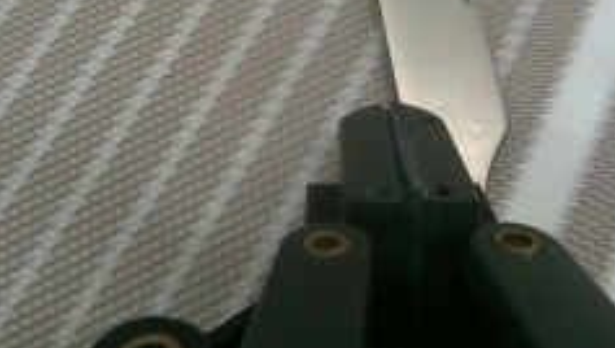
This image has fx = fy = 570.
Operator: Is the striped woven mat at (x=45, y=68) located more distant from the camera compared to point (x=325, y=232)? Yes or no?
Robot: Yes
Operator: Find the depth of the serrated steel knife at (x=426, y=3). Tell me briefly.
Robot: I'd say 0.107 m.
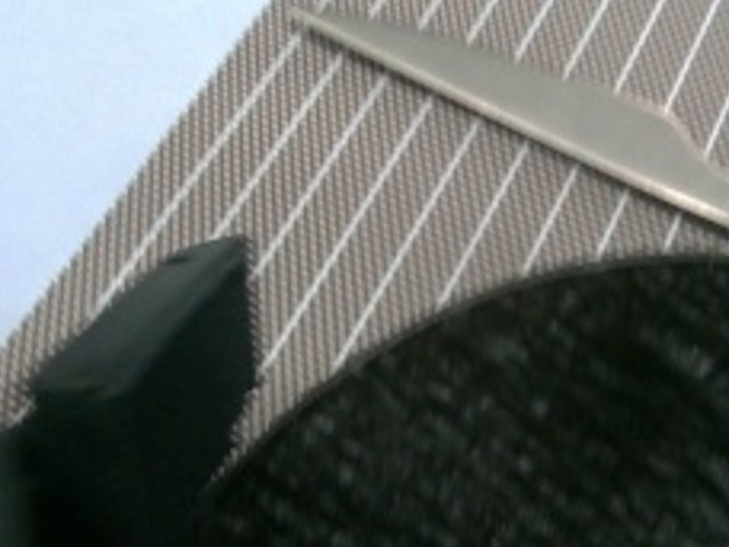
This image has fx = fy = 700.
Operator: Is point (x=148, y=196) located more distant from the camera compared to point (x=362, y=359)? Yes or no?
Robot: Yes
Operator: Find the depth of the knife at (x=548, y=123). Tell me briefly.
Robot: I'd say 0.157 m.
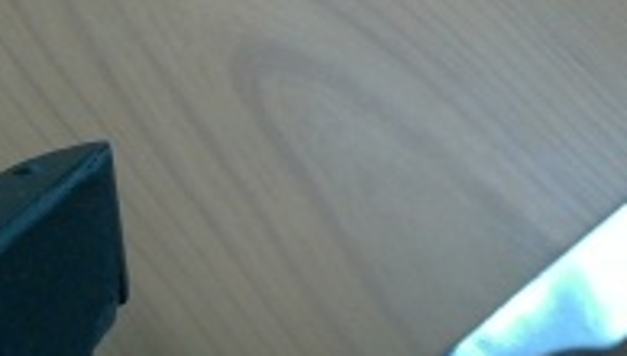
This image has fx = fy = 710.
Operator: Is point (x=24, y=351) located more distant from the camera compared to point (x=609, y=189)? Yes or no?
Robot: No
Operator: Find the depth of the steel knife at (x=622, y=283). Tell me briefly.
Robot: I'd say 0.147 m.
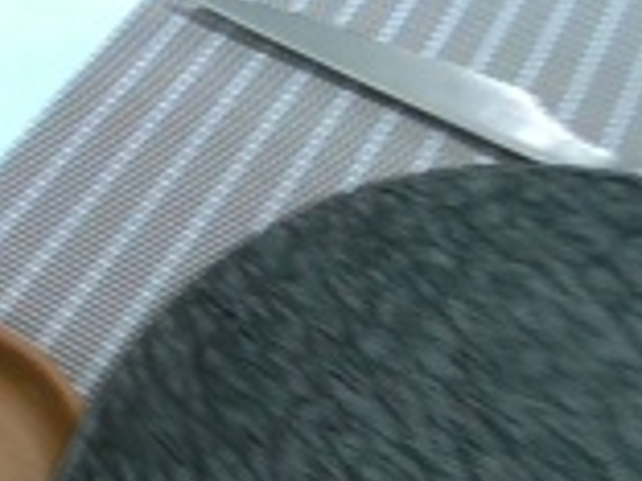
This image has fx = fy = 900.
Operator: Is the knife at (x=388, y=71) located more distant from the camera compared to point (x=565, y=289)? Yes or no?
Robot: Yes
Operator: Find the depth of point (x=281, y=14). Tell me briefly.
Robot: I'd say 0.253 m.
